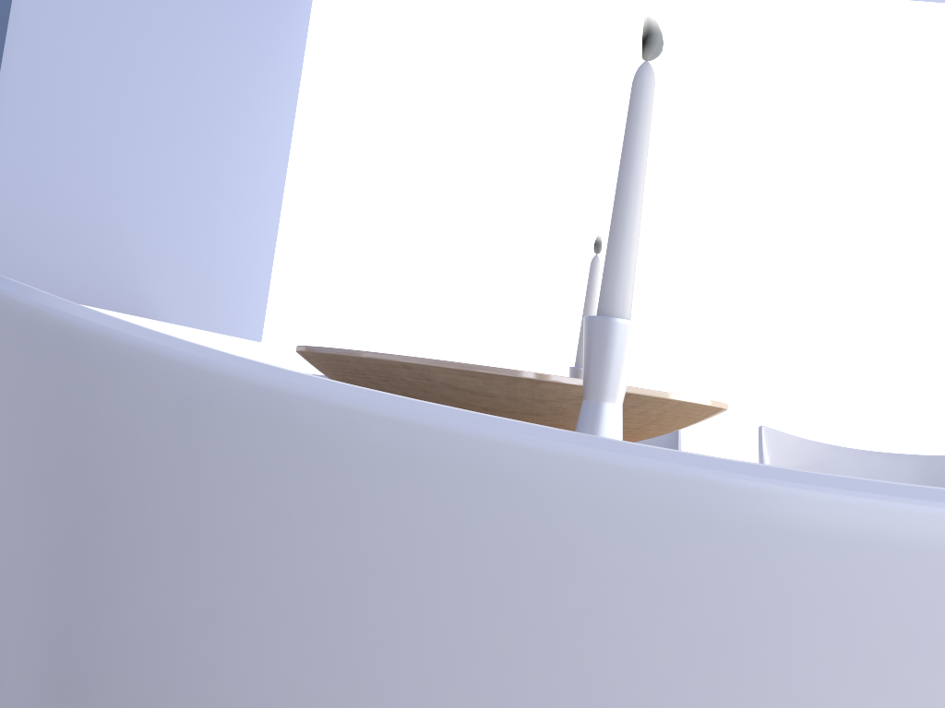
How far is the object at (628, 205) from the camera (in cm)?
58.0
